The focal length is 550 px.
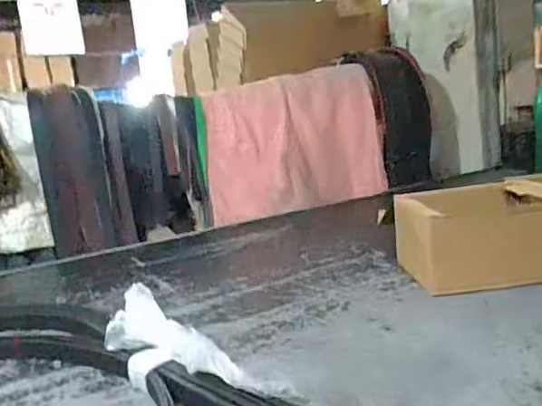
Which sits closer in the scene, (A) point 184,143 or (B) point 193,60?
(A) point 184,143

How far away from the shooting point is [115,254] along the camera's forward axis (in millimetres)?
1310

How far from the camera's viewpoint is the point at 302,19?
1.970 metres

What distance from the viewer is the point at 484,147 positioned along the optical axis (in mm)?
1874

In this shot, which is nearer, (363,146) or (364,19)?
(363,146)

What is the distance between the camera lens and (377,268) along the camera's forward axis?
1.010 meters

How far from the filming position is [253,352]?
0.744 m

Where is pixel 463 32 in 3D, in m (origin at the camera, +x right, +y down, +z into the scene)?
(0.675, -0.599, 1.912)

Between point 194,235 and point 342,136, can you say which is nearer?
point 194,235

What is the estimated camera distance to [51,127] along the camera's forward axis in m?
1.420

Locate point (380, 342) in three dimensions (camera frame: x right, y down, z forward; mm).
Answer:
(146, 186, 730)

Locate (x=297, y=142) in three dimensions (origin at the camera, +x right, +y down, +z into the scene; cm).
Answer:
(8.4, -18.9, 170.7)

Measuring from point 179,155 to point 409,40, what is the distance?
1.084m

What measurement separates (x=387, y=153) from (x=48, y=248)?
1122 mm

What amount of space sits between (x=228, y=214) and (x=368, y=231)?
537 mm

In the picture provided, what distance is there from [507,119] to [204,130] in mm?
1095

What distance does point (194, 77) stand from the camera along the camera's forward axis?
7.282 ft

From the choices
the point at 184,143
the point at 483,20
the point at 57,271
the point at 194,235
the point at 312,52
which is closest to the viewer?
the point at 57,271

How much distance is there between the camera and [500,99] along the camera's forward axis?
178.1 centimetres

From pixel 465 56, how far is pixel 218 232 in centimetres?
113.8

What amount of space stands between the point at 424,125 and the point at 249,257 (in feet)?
3.106

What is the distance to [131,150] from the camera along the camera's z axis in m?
1.590

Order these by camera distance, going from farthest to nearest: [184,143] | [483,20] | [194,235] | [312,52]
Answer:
[312,52] > [483,20] > [184,143] > [194,235]
